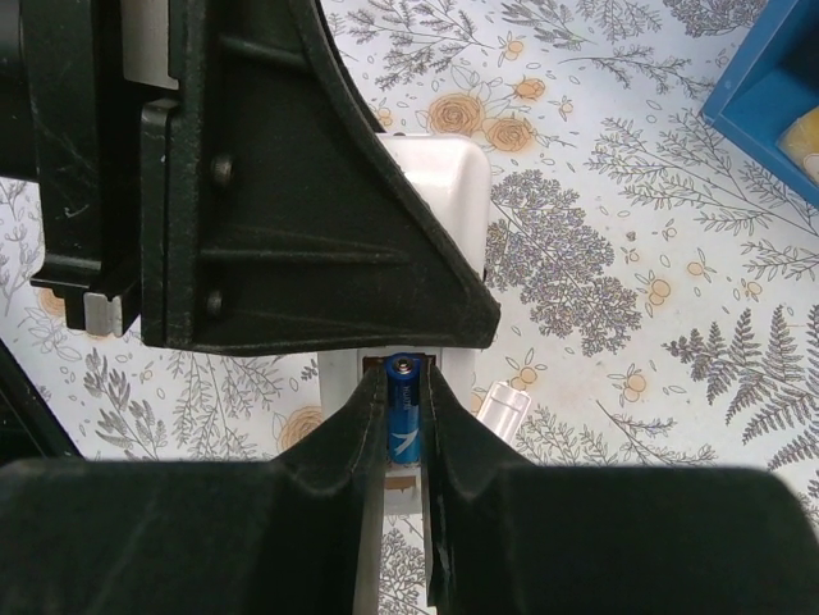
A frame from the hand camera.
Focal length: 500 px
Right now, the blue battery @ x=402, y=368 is 12 mm from the gripper tips.
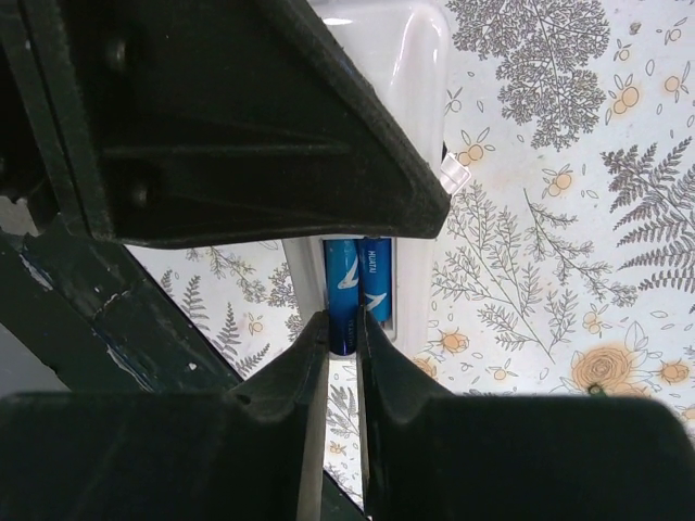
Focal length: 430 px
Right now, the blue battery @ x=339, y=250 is 31 mm from the gripper tips.
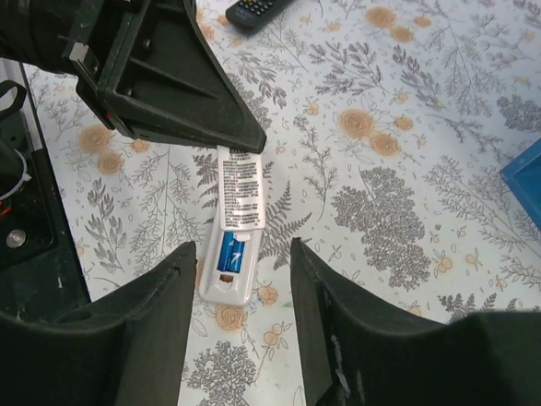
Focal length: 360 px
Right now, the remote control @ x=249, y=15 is 407 mm from the gripper tips.
